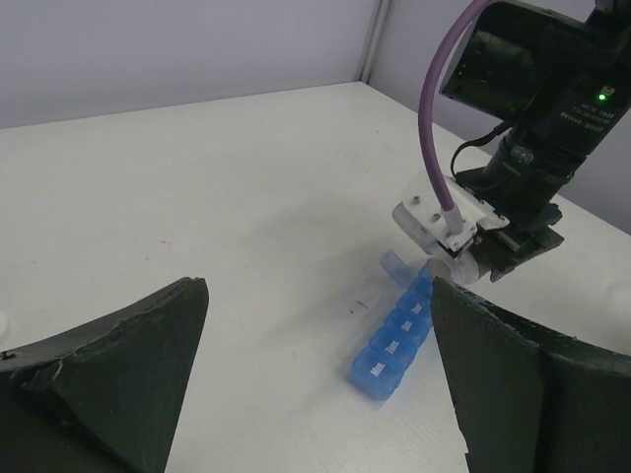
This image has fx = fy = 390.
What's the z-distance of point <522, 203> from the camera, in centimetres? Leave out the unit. 29.8
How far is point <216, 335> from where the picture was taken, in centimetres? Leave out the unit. 33.5
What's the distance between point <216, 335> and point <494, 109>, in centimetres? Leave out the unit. 28.2
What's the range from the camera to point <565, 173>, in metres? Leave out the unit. 0.279
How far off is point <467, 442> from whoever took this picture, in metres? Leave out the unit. 0.112
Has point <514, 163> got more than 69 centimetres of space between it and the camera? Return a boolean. False
